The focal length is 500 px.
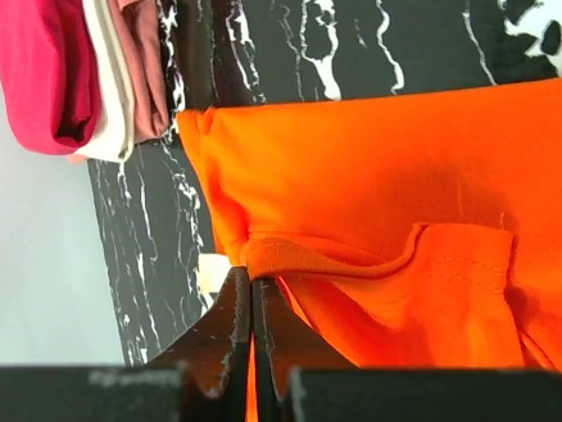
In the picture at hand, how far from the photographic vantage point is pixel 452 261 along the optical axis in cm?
18.4

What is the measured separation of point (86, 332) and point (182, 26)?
1.410ft

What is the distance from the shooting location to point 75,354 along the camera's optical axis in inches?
23.71

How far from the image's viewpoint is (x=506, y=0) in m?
0.16

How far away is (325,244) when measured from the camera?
0.759 ft

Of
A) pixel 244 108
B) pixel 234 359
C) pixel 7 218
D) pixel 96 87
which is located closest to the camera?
pixel 234 359

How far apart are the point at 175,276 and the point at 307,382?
1.293 ft

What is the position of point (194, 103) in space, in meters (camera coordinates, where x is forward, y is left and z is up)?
(0.335, 0.058, 0.072)

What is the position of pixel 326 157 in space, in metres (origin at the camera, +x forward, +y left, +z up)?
(0.230, -0.021, 0.024)

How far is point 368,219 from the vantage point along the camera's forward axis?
0.713 ft

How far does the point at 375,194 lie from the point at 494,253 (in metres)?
0.06

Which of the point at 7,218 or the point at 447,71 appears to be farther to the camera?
the point at 7,218

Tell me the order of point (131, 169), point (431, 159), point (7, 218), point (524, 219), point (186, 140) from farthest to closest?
point (7, 218) → point (131, 169) → point (186, 140) → point (431, 159) → point (524, 219)

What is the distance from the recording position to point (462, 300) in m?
0.18

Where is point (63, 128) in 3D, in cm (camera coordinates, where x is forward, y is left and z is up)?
(34.5, 15.2, 5.8)

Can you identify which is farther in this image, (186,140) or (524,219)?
(186,140)

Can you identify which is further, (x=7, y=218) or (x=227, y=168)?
(x=7, y=218)

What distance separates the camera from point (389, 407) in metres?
0.03

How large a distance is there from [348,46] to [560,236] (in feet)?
0.38

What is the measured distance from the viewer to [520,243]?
0.17m

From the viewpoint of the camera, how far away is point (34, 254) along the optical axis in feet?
1.86

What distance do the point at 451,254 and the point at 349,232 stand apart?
0.171ft

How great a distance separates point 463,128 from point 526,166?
1.01 inches
